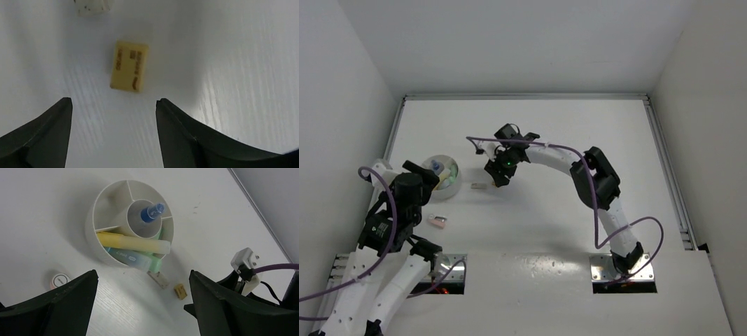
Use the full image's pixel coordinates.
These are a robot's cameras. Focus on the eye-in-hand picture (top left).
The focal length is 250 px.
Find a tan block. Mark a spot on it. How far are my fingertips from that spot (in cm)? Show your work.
Where the fingertips would meet: pixel (113, 103), depth ≈ 14.9 cm
Tan block: pixel (129, 65), depth ≈ 16.8 cm
Ahead = object depth − fingertip depth = 16.8 − 14.9 = 1.9 cm
Right of the fingertips ≈ 1.1 cm
Down from the fingertips ≈ -2.3 cm
Straight-line distance = √(ahead² + right² + down²) = √(1.9² + 1.1² + (-2.3)²) = 3.2 cm
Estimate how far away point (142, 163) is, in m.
0.196
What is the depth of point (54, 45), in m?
0.187
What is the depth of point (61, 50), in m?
0.187
